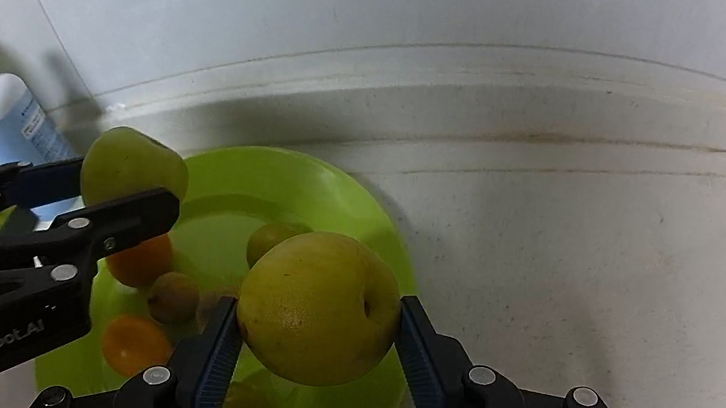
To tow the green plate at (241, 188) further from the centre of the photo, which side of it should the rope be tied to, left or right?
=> Left.
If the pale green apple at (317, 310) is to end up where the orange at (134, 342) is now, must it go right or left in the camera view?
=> Left.
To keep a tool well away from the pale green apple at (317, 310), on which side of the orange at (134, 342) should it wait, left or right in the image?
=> Left.
